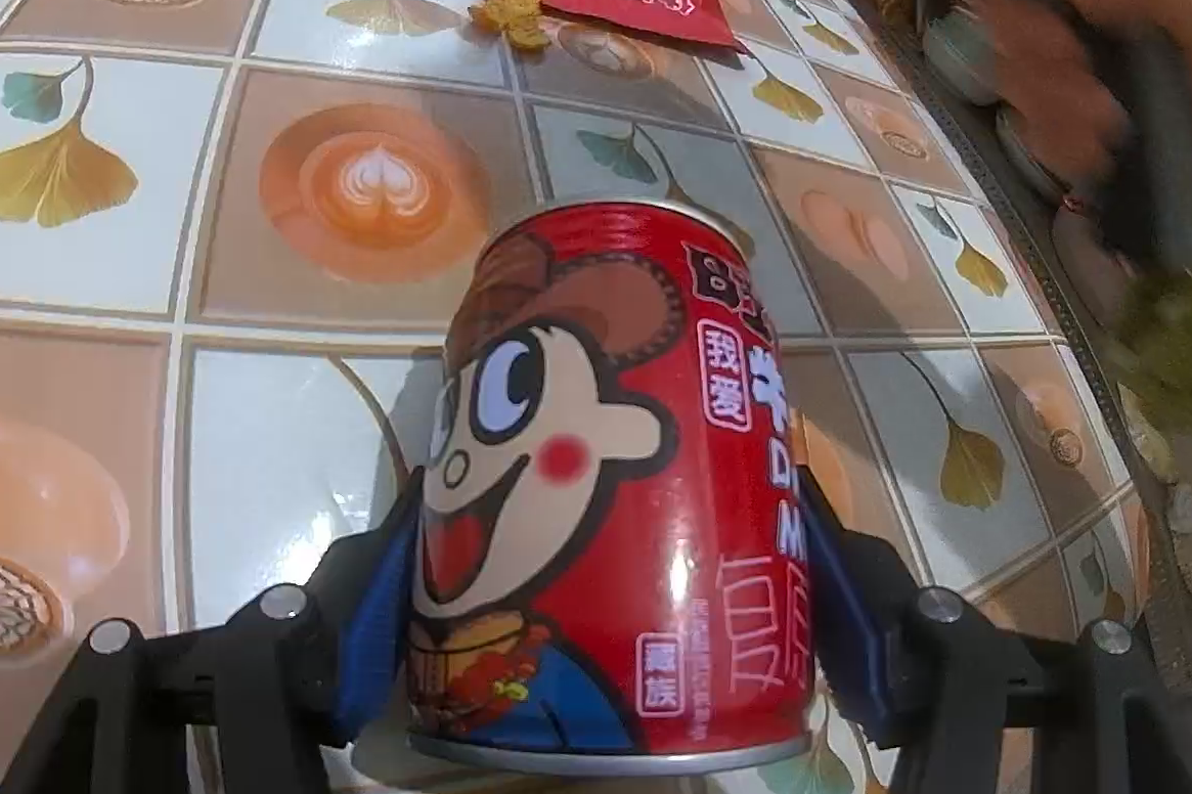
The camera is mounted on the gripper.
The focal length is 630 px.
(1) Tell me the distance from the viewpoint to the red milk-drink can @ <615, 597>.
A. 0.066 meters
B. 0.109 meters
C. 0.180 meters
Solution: A. 0.066 meters
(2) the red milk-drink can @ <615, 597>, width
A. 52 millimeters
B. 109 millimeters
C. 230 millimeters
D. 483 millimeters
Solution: A. 52 millimeters
